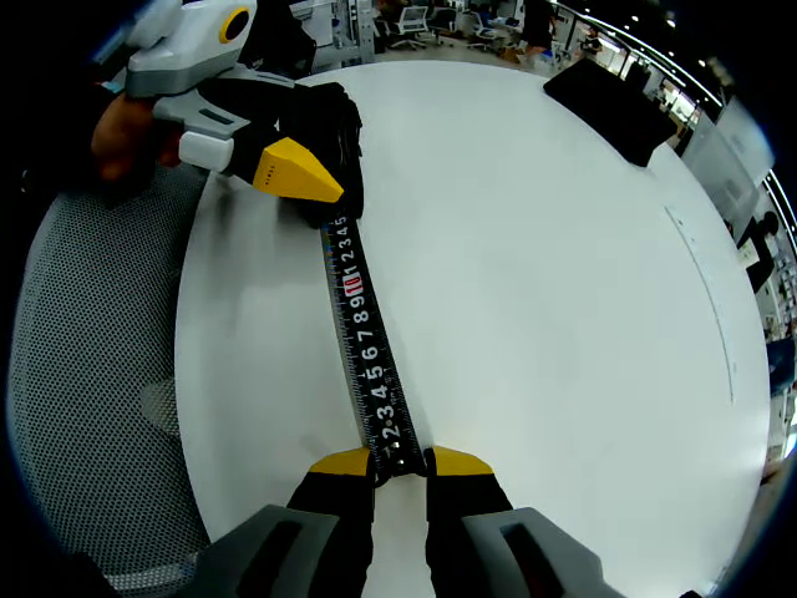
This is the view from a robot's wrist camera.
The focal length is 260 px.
From the image, the width of the blade is estimated at 0.9 inches.
Measured point to point, the case at (326, 138) and the blade at (367, 361) are 5.5 inches apart.
The case sits 5.4 inches from the camera.
